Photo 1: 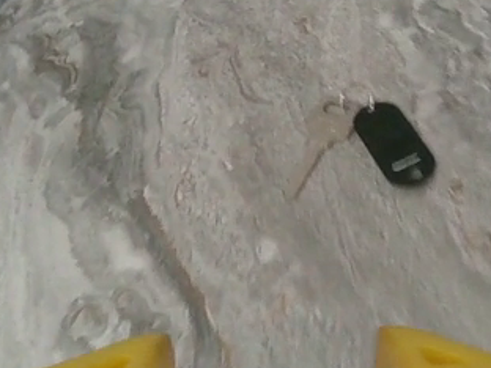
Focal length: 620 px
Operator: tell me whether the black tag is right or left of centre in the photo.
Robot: right
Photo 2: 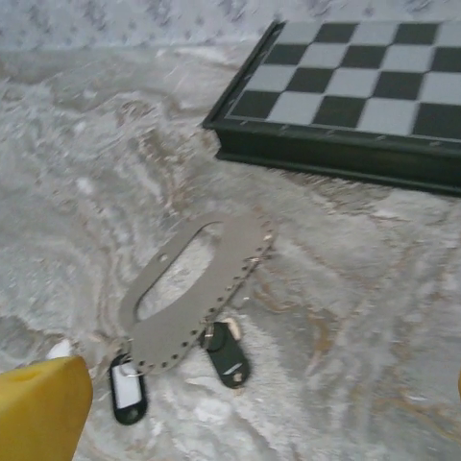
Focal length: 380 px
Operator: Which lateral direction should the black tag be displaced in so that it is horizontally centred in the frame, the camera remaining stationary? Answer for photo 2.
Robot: right
